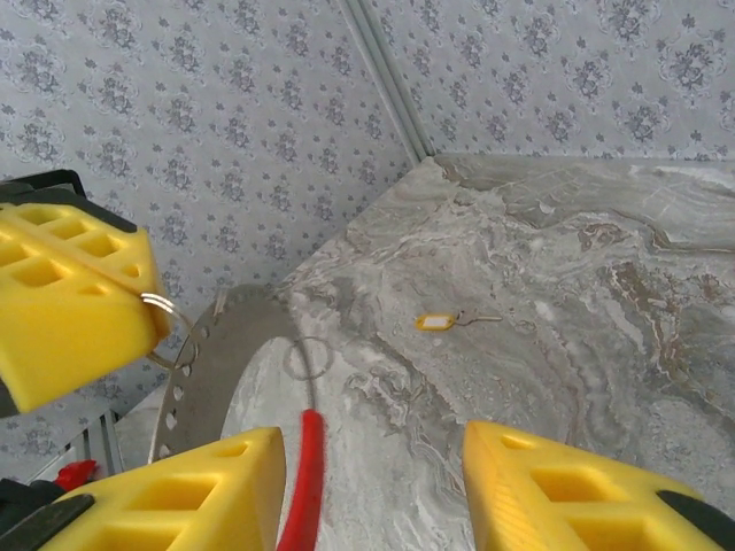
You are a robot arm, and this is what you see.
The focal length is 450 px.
Question: distance from camera to the loose key at (436, 323)?
(1) 28.8 cm
(2) 88.3 cm
(3) 50.5 cm
Answer: 3

Question: The point at (121, 293) — depth?
(1) 11.5 cm
(2) 21.2 cm
Answer: 1

Question: Give me the range from the camera to the point at (35, 504).
(1) 71.8 cm
(2) 38.0 cm
Answer: 2

Question: Please determine whether the point at (523, 266) is closer to the camera than the point at (497, 344).
(1) Yes
(2) No
Answer: 2

Question: Note to self: check how much farther the point at (332, 53) is from the camera than the point at (241, 428).
(1) 25.1 cm
(2) 7.1 cm
(3) 47.3 cm
(4) 13.4 cm
Answer: 1

Question: Depth reading at the point at (455, 229)?
(1) 21.7 cm
(2) 63.6 cm
(3) 37.2 cm
Answer: 2

